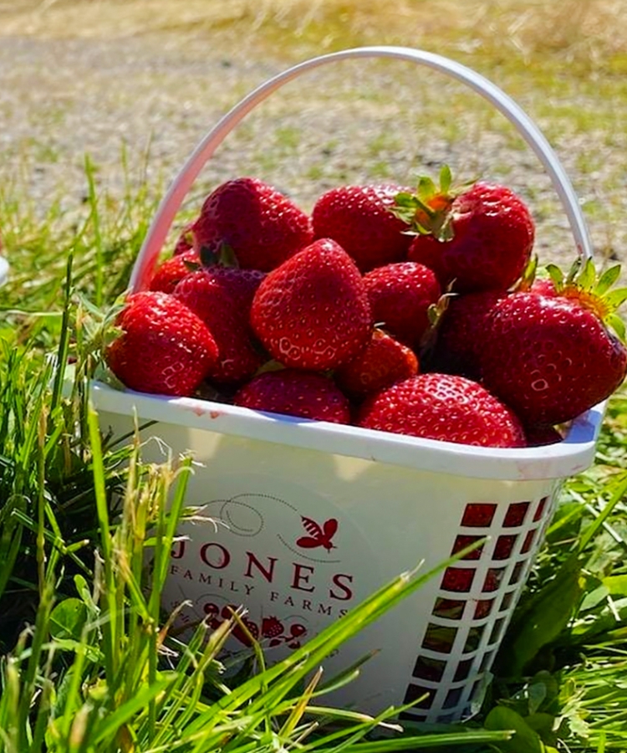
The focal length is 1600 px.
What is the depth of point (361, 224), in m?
0.53
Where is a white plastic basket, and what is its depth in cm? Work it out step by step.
Location: (358, 499)
Endpoints: (262, 87), (408, 714)
Size in the image = sqrt((408 - 262)^2 + (714 - 87)^2) = 644 px
True size ≈ 19.0 cm
Distance from the camera = focal length * true size / size in the image = 1600 * 19.0 / 644 = 47.2 cm
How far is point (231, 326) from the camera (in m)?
0.50
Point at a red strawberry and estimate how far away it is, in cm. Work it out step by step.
Location: (443, 412)
Endpoints: (366, 402), (520, 425)
Size in the image = sqrt((520 - 366)^2 + (425 - 402)^2) = 156 px
True size ≈ 4.5 cm
Distance from the camera = focal length * true size / size in the image = 1600 * 4.5 / 156 = 46.2 cm
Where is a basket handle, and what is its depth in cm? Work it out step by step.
Location: (291, 74)
Endpoints: (180, 171), (532, 120)
Size in the image = sqrt((532 - 180)^2 + (171 - 120)^2) = 356 px
True size ≈ 11.8 cm
Distance from the camera = focal length * true size / size in the image = 1600 * 11.8 / 356 = 53.0 cm
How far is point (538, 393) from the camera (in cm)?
47.4
